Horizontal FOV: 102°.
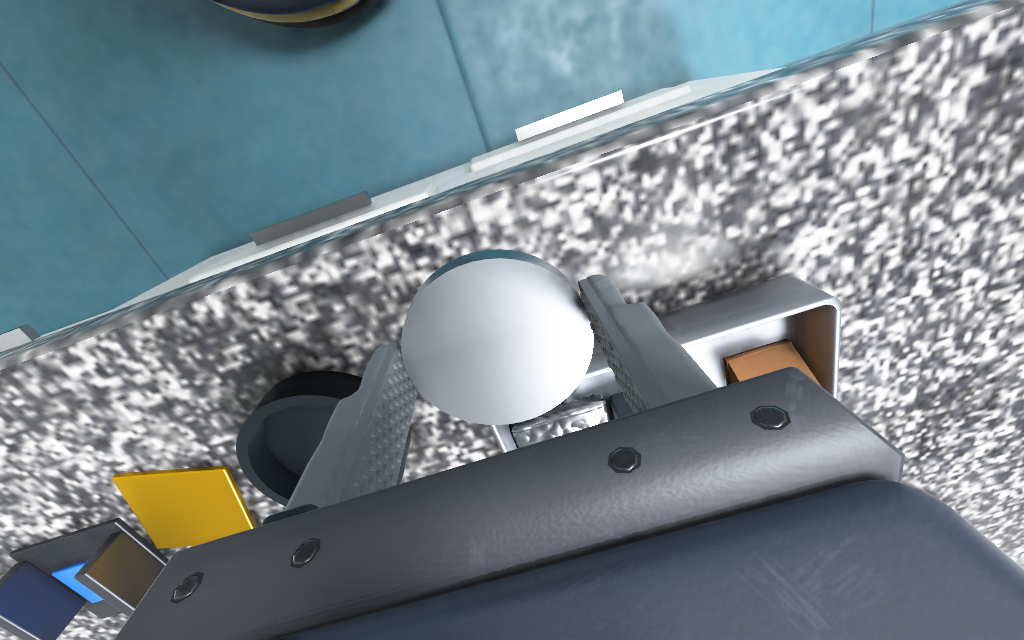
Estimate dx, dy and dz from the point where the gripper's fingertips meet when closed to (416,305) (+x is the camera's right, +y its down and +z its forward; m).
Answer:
(-0.026, -0.010, -0.015)

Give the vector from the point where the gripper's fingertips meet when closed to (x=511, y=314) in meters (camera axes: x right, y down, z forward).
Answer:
(0.006, -0.007, -0.011)

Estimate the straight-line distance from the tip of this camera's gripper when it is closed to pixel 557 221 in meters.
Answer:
0.14

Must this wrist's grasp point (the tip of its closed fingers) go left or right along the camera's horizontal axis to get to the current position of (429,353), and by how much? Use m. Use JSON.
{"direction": "left", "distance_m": 0.023}

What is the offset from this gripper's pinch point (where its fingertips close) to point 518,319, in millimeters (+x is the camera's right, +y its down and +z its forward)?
(9, -5, -10)

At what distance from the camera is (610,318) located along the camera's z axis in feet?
0.39

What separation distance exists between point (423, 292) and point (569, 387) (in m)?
0.07

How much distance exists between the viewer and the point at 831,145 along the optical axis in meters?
0.26

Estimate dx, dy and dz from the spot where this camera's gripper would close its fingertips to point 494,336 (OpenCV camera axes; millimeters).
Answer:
(0, 1, -7)

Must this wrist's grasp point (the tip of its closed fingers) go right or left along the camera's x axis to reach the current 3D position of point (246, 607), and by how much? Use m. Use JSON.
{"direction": "left", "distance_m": 0.031}

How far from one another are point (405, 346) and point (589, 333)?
0.07m

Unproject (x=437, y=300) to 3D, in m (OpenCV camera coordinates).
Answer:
(-0.025, -0.007, 0.141)

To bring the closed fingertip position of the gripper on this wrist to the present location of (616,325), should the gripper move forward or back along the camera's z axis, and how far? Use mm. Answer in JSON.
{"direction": "back", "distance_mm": 42}

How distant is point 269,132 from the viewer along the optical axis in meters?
1.05

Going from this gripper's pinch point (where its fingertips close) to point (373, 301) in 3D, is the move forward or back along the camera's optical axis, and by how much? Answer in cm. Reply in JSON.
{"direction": "forward", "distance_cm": 13.0}

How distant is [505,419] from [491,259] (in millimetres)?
67

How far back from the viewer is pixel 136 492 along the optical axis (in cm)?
34.2

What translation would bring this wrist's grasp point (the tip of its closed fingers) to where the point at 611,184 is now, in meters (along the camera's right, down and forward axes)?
(0.069, -0.091, 0.105)

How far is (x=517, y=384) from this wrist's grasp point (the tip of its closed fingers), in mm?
22

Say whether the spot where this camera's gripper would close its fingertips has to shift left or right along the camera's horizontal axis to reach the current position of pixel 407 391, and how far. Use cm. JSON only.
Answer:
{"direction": "left", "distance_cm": 3.1}
